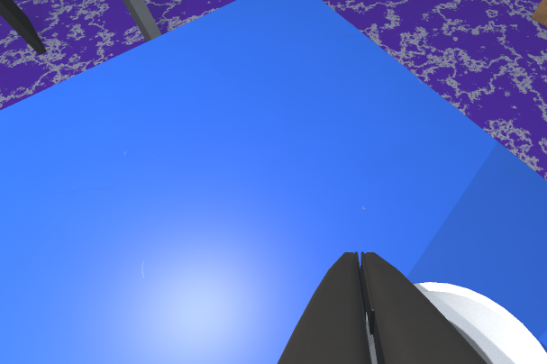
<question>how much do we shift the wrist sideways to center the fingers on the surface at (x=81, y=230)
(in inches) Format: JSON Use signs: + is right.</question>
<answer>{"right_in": -6.4}</answer>
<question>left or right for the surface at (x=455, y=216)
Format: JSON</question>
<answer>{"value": "right"}</answer>
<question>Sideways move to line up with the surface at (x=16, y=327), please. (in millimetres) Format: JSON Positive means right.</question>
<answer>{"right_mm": -178}</answer>
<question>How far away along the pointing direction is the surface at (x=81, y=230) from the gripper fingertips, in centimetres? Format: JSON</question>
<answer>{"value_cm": 8.7}</answer>
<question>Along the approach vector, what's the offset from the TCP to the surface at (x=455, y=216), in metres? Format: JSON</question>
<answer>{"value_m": 0.097}</answer>
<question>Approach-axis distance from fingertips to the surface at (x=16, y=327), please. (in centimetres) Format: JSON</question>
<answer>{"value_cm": 4.9}</answer>
